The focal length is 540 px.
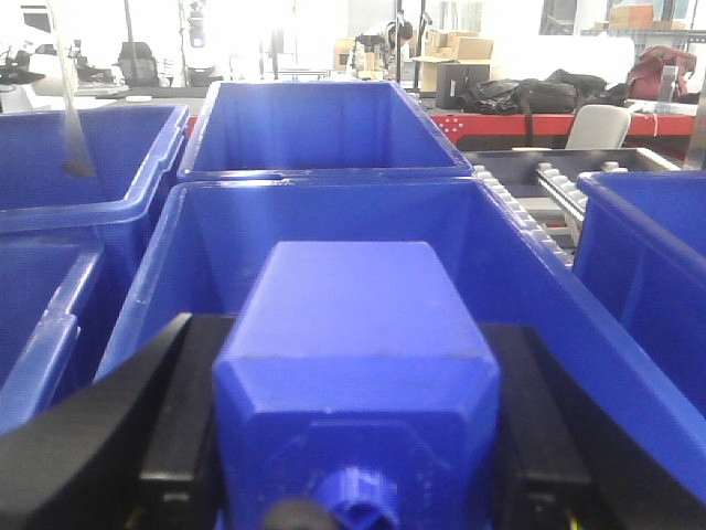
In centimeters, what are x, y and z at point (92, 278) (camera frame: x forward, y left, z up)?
(44.3, 20.2, -3.0)

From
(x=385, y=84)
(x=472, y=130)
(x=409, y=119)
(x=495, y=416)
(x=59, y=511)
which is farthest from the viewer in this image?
(x=472, y=130)

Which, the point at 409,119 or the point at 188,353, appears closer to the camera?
the point at 188,353

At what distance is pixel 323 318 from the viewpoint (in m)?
0.091

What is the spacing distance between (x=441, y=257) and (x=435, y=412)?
0.595 m

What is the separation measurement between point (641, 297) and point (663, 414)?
245 mm

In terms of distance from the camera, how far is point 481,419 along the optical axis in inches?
3.08

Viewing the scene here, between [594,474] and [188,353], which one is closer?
[594,474]

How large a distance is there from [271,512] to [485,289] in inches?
21.15

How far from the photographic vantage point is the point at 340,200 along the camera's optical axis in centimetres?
61.4

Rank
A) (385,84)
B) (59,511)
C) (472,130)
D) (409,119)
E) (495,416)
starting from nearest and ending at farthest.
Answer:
(59,511), (495,416), (409,119), (385,84), (472,130)

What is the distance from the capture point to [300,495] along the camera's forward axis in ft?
0.259

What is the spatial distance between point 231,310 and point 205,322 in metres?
0.562

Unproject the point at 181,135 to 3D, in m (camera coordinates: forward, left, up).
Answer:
(0.688, 0.202, 0.134)

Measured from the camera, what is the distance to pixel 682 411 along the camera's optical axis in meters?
0.321

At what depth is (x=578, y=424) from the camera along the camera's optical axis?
0.271 feet

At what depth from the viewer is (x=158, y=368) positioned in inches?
3.62

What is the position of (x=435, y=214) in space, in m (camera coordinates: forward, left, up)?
(0.635, -0.109, 0.031)

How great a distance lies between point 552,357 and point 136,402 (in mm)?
72

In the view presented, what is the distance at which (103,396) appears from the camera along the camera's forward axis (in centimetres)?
8.2

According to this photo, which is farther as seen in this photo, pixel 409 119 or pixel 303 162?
pixel 303 162

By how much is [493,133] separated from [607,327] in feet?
7.394

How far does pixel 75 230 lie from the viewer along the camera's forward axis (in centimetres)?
48.5
